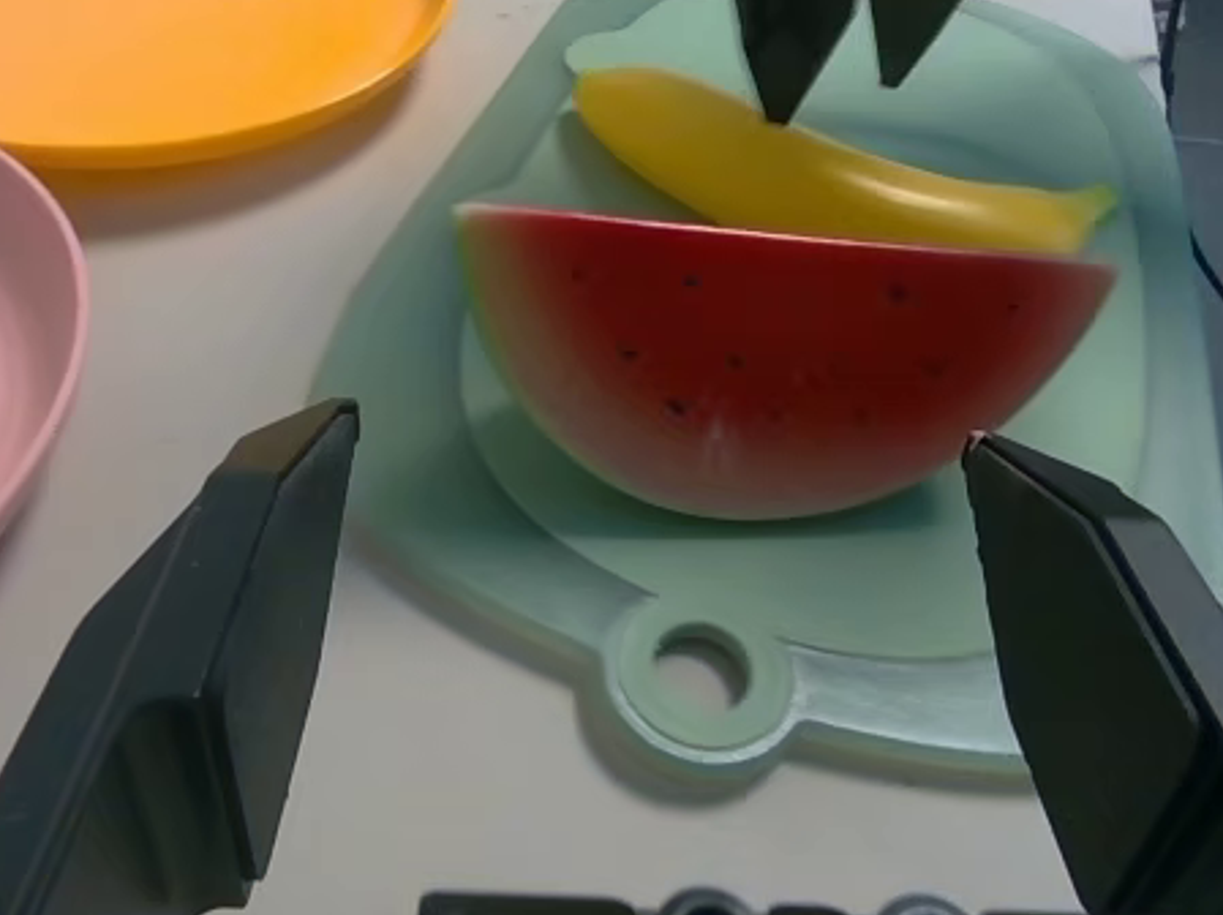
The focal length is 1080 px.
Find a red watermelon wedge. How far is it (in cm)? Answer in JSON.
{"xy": [731, 374], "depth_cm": 19.9}
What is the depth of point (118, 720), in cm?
7.6
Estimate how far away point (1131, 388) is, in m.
0.260
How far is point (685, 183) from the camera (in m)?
0.299
